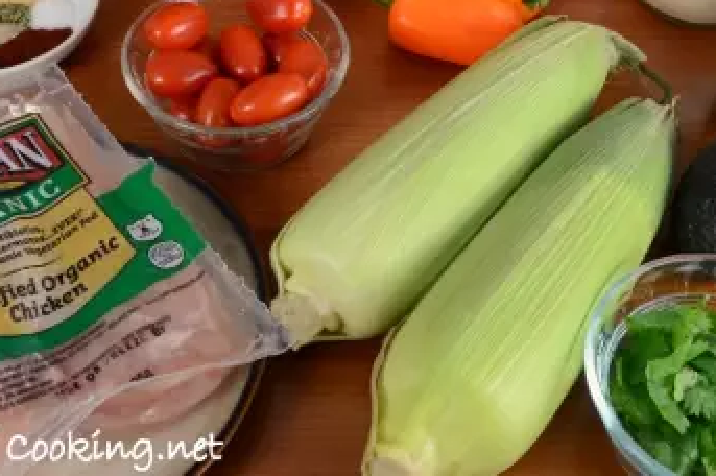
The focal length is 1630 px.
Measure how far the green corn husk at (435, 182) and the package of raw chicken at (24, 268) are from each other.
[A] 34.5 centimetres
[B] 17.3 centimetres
[B] 17.3 centimetres
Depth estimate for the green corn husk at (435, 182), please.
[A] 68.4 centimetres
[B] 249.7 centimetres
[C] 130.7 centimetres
[A] 68.4 centimetres
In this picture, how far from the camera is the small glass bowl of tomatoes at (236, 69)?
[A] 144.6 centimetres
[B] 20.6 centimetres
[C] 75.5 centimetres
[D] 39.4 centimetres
[C] 75.5 centimetres
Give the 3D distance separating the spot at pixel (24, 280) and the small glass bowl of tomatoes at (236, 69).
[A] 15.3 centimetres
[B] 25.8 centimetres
[A] 15.3 centimetres
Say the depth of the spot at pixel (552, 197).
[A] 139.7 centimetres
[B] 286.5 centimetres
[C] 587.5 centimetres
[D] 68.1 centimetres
[D] 68.1 centimetres
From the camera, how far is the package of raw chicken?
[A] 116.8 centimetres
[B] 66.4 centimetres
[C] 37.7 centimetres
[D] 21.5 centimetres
[B] 66.4 centimetres
